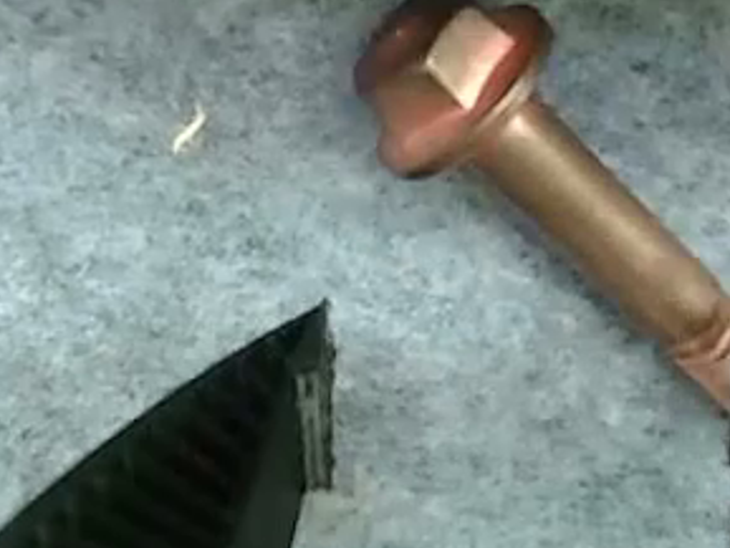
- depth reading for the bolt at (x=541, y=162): 110 millimeters
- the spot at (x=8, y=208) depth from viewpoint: 128 millimeters
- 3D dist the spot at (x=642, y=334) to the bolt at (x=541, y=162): 28 millimeters
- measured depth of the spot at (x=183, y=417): 112 millimeters
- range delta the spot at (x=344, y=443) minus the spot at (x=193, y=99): 24 millimeters
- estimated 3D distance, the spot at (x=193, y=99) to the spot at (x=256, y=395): 31 millimeters
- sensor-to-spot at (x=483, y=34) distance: 104 millimeters
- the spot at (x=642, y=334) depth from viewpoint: 127 millimeters
